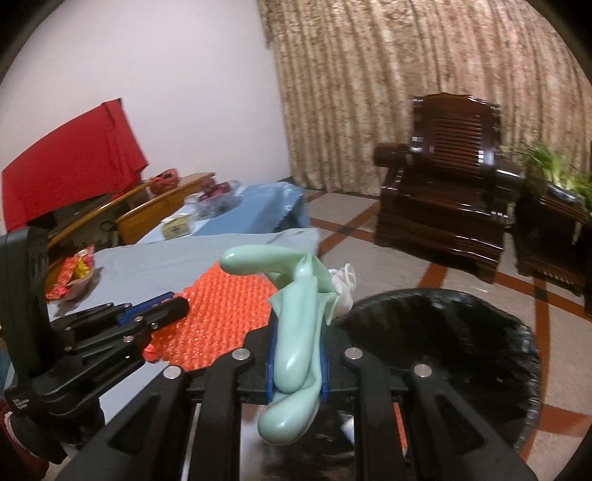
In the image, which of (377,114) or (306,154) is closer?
(377,114)

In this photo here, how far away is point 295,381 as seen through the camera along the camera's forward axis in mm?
72

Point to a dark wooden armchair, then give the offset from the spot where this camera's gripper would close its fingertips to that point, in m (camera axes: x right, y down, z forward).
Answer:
(444, 192), offset (0.871, -0.387, 0.970)

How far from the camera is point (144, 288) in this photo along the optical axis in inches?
20.43

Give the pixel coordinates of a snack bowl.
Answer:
(74, 278)

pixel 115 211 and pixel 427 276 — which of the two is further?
pixel 115 211

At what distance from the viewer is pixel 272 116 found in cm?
225.5

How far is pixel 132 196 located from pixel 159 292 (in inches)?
45.87

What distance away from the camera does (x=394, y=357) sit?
12.75 inches

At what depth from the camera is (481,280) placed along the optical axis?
92.0 centimetres

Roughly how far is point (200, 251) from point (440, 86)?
75.19 inches

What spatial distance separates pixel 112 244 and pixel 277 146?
6.601ft

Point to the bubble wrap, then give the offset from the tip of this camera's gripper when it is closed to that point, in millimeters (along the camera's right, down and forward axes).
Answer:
(222, 315), offset (-64, 17, 53)

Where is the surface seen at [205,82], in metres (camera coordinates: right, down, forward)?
(-0.863, -1.604, 1.572)

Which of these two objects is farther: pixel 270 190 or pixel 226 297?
pixel 270 190

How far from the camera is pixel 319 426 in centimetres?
20.2

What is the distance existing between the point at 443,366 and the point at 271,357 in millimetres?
383

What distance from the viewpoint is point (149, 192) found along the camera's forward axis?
1581 mm

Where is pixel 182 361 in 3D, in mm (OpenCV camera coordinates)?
(-85, 82, 141)

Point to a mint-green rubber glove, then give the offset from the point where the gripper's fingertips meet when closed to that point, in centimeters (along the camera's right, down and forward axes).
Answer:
(296, 333), offset (-0.1, -0.4, -4.3)

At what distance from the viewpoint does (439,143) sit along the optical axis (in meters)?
1.262
